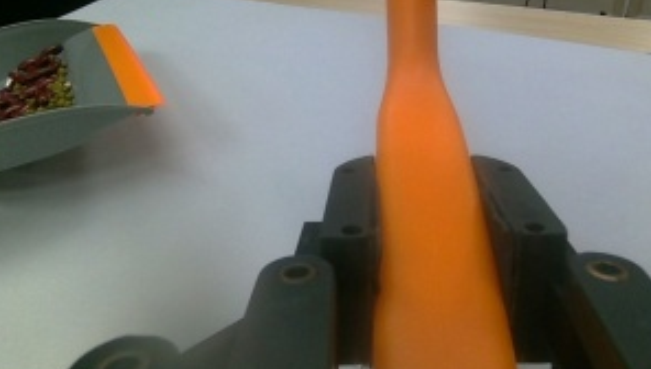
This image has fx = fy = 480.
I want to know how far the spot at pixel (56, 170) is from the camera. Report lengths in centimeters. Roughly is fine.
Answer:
About 30 centimeters
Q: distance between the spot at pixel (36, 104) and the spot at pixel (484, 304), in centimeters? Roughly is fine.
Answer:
About 36 centimeters
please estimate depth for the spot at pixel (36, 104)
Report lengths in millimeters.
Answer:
About 346 millimeters
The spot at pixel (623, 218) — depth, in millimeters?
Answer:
About 194 millimeters
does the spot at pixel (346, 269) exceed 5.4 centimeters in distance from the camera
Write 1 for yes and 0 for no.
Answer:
1
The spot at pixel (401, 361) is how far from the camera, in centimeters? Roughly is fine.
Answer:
About 7 centimeters
